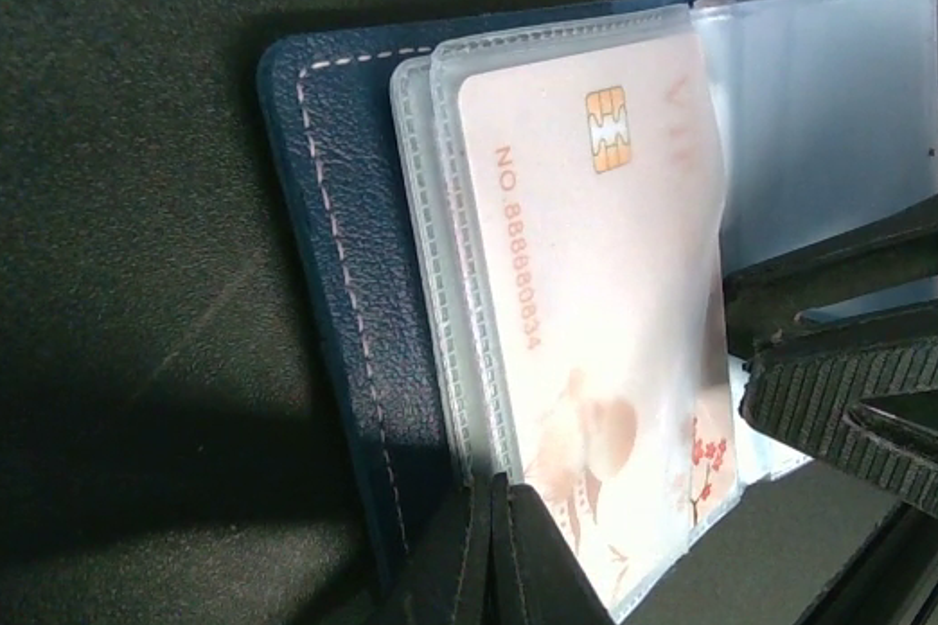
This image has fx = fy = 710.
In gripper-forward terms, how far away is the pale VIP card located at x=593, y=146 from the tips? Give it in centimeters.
Approx. 2.5cm.
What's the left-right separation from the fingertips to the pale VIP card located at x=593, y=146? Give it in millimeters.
14mm to the right.
